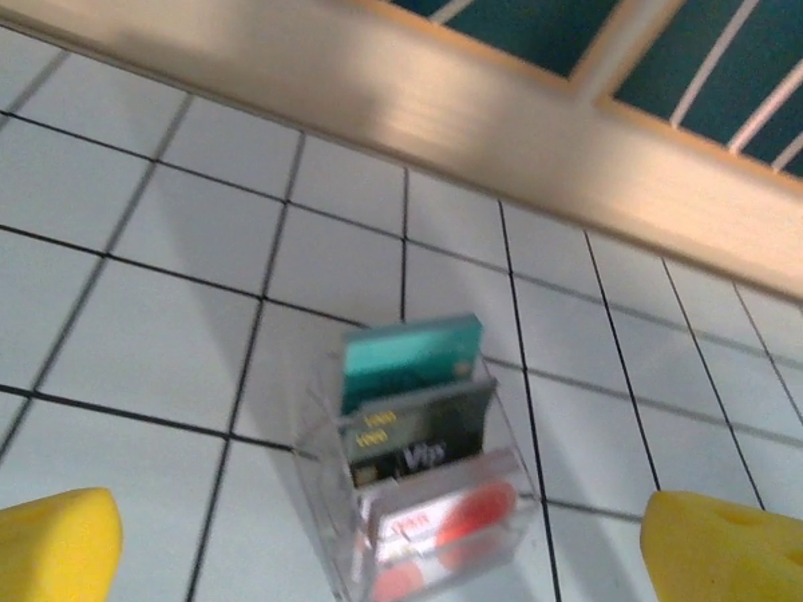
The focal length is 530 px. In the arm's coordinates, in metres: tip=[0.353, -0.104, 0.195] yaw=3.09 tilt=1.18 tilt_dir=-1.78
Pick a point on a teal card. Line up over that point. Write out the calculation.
Teal card: at (410, 363)
Going straight down, the gripper lands: below the image
Error right in the image ≈ 0.064 m
Error up in the image ≈ 0.128 m
Image right, in the arm's axes = (cos(yaw), sin(yaw)) = (cos(3.09), sin(3.09)) = (-0.999, 0.052)
Image up, in the arm's axes = (-sin(yaw), cos(yaw)) = (-0.052, -0.999)
Move = error right * image right + error up * image up = 0.064 * (-0.999, 0.052) + 0.128 * (-0.052, -0.999) = (-0.071, -0.125) m
New position = tip + move = (0.353, -0.104) + (-0.071, -0.125) = (0.282, -0.229) m
Length of the move = sqrt((-0.071)^2 + (-0.125)^2) = 0.144 m
Lined up before moving (within 0.02 m)? 0.144 >= 0.02, so no
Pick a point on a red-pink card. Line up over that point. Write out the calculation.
Red-pink card: at (449, 515)
Going straight down, the gripper lands: below the image
Error right in the image ≈ 0.091 m
Error up in the image ≈ 0.058 m
Image right, in the arm's axes = (cos(yaw), sin(yaw)) = (cos(3.09), sin(3.09)) = (-0.999, 0.052)
Image up, in the arm's axes = (-sin(yaw), cos(yaw)) = (-0.052, -0.999)
Move = error right * image right + error up * image up = 0.091 * (-0.999, 0.052) + 0.058 * (-0.052, -0.999) = (-0.094, -0.053) m
New position = tip + move = (0.353, -0.104) + (-0.094, -0.053) = (0.259, -0.157) m
Length of the move = sqrt((-0.094)^2 + (-0.053)^2) = 0.108 m
Lined up before moving (within 0.02 m)? 0.108 >= 0.02, so no
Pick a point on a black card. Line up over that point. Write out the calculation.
Black card: at (420, 434)
Going straight down, the gripper lands: below the image
Error right in the image ≈ 0.075 m
Error up in the image ≈ 0.095 m
Image right, in the arm's axes = (cos(yaw), sin(yaw)) = (cos(3.09), sin(3.09)) = (-0.999, 0.052)
Image up, in the arm's axes = (-sin(yaw), cos(yaw)) = (-0.052, -0.999)
Move = error right * image right + error up * image up = 0.075 * (-0.999, 0.052) + 0.095 * (-0.052, -0.999) = (-0.080, -0.091) m
New position = tip + move = (0.353, -0.104) + (-0.080, -0.091) = (0.273, -0.195) m
Length of the move = sqrt((-0.080)^2 + (-0.091)^2) = 0.121 m
Lined up before moving (within 0.02 m)? 0.121 >= 0.02, so no
